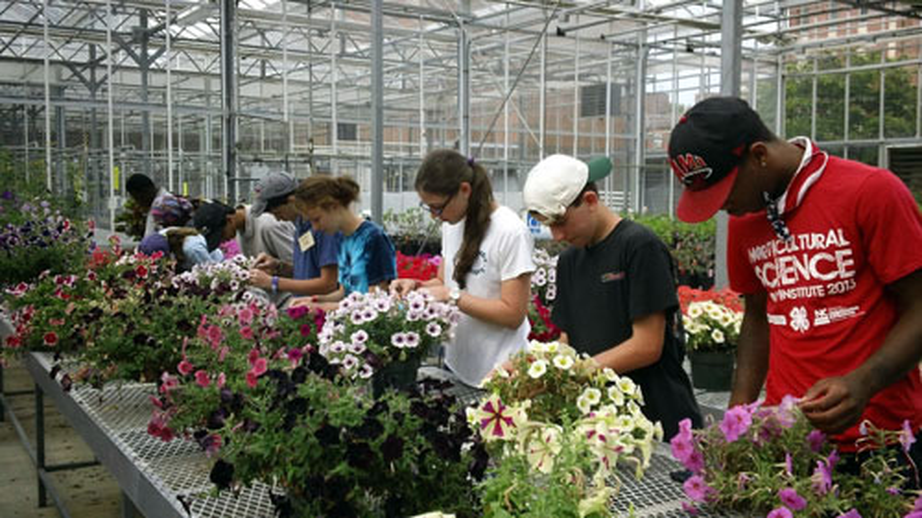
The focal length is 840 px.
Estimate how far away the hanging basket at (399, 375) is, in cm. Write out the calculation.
Edges: (371, 381), (417, 381)
Actual size ≈ 11.3 cm
Size in the image = 417 − 371 = 46 px
Depth = focal length × actual size ÷ size in the image = 840 × 11.3 ÷ 46 = 206.3 cm
